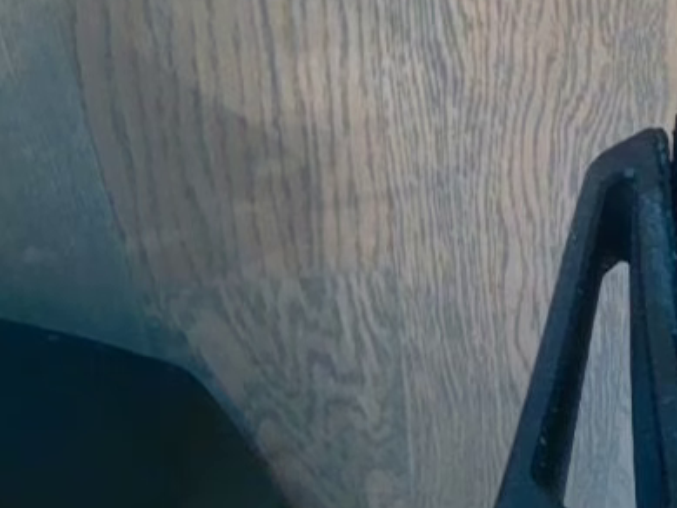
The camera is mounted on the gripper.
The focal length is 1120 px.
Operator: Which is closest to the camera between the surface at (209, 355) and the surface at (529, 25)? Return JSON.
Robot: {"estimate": "surface at (529, 25)"}
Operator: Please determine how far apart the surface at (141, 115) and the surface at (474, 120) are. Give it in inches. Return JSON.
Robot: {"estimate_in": 5.5}
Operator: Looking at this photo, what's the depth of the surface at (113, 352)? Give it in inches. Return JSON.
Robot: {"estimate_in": 21.6}
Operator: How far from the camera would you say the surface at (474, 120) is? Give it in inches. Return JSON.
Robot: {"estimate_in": 19.7}
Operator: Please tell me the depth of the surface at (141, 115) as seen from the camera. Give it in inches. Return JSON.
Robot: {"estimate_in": 19.6}
